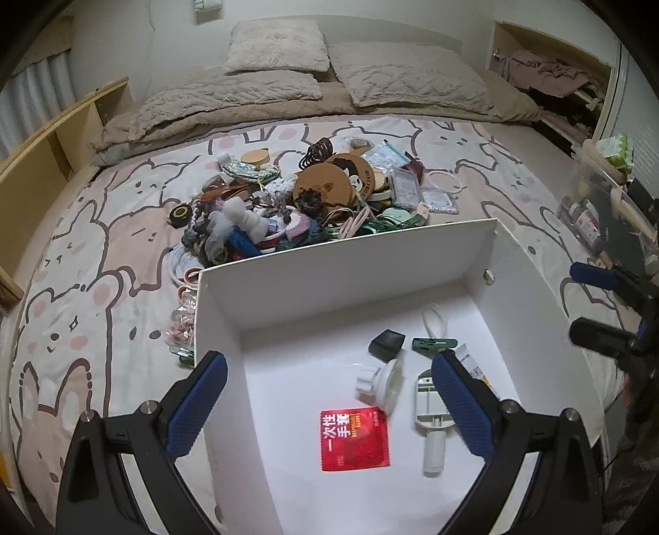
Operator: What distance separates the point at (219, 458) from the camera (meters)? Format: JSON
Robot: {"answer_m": 0.123}
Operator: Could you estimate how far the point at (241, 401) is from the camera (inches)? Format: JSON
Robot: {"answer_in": 8.4}
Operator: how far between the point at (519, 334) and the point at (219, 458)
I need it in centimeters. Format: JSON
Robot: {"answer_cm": 31.2}
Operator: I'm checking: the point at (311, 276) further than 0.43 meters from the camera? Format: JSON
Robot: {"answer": false}
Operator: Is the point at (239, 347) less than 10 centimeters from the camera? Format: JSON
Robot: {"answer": false}
